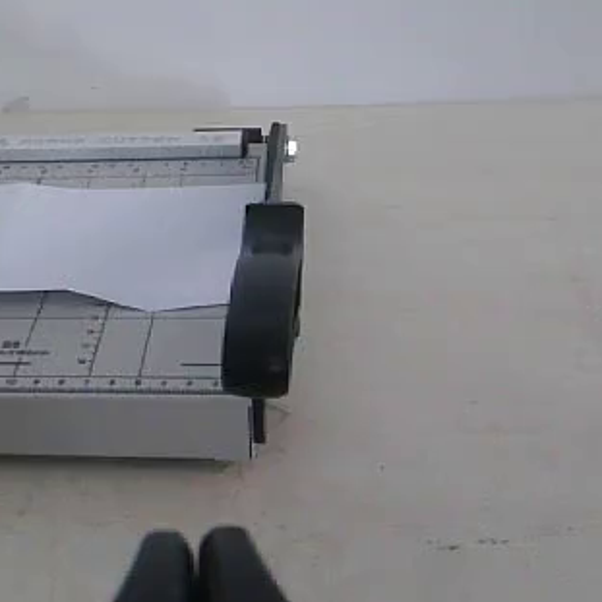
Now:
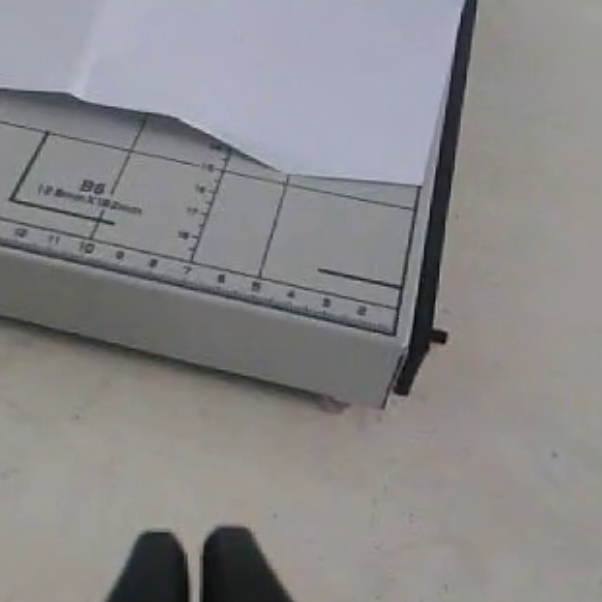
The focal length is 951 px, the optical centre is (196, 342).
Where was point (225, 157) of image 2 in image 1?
[106, 309]
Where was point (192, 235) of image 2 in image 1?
[88, 360]
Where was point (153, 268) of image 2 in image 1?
[62, 384]
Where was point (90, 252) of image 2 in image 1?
[14, 384]
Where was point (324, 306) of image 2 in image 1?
[188, 386]
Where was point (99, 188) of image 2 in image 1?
[16, 344]
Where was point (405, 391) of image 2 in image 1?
[262, 439]
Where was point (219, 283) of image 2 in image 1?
[111, 385]
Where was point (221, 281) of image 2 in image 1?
[112, 384]
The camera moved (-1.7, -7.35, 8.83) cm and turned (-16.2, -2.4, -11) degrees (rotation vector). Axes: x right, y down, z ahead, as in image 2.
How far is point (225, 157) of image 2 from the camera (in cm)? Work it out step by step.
Match in image 1: (106, 309)
Lens distortion: small
With the camera's turn undone = (106, 309) rotated by (16.2, 2.4, 11) degrees = (177, 18)
Disparity in y = 18 - 157 = -139 px
Pixels from centre = 18 - 342 = -324 px
Depth = (focal length * move down - pixels from centre * move ahead) / disparity = (951 * (-7.35) - (-324) * 8.83) / (-139) = (-6989.85 - (-2860.92)) / (-139) = -4128.93 / (-139) = 29.7 cm
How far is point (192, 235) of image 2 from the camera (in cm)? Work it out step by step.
Match in image 1: (88, 360)
Lens distortion: small
With the camera's turn undone = (88, 360) rotated by (16.2, 2.4, 11) degrees = (150, 69)
Disparity in y = 69 - 235 = -166 px
Pixels from centre = 69 - 342 = -273 px
Depth = (focal length * move down - pixels from centre * move ahead) / disparity = (951 * (-7.35) - (-273) * 8.83) / (-166) = (-6989.85 - (-2410.59)) / (-166) = -4579.26 / (-166) = 27.6 cm
